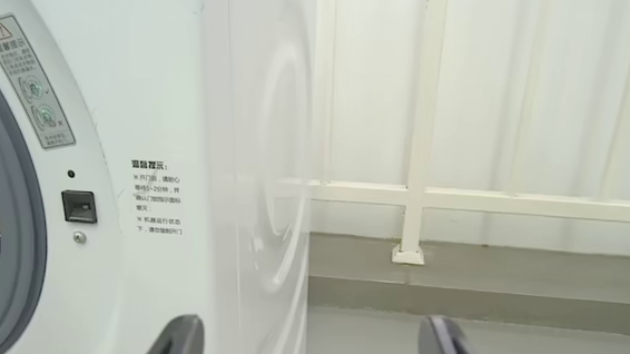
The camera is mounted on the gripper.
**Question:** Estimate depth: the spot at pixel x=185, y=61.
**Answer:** It's roughly 29.2 centimeters from the lens.

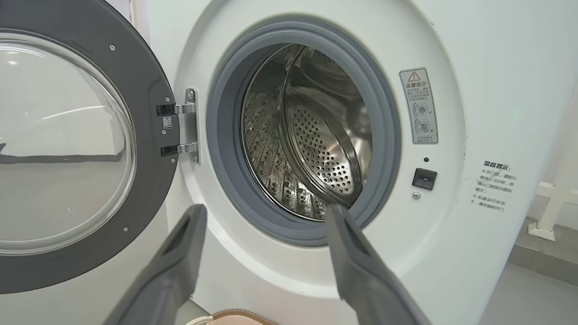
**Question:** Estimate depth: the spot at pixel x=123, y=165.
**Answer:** It's roughly 43.5 centimeters from the lens.

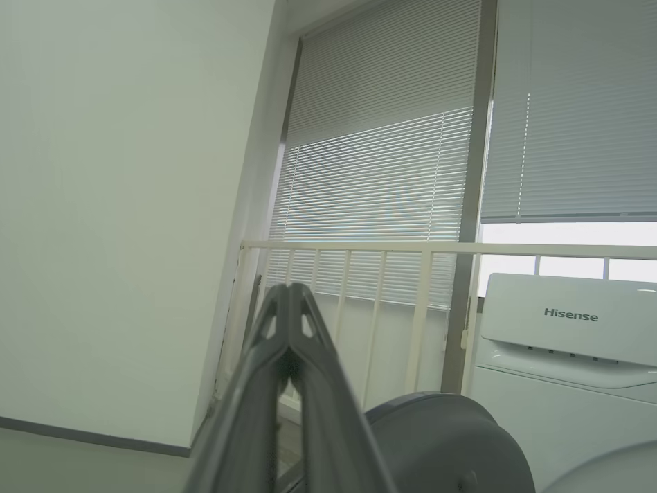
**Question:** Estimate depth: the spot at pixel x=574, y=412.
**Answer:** It's roughly 38.3 centimeters from the lens.

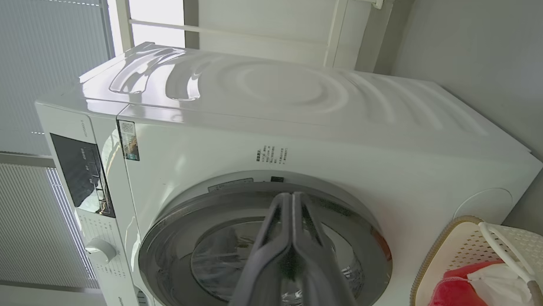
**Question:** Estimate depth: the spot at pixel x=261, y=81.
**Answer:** It's roughly 59.3 centimeters from the lens.

